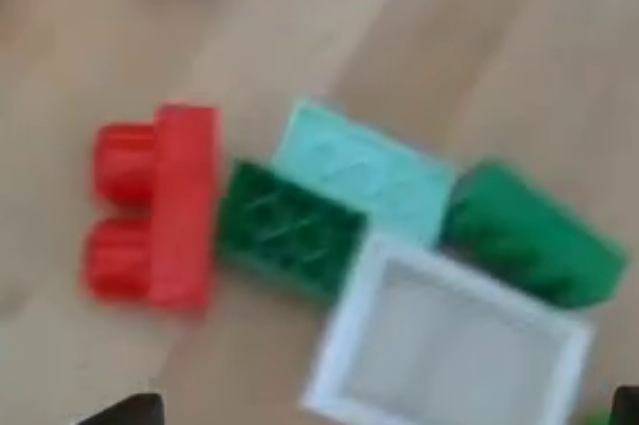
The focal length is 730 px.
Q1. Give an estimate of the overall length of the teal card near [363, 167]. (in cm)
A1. It comes to about 6.4 centimetres.

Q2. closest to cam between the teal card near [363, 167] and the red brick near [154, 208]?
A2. The red brick is in front.

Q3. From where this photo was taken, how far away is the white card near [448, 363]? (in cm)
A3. Roughly 24.8 centimetres.

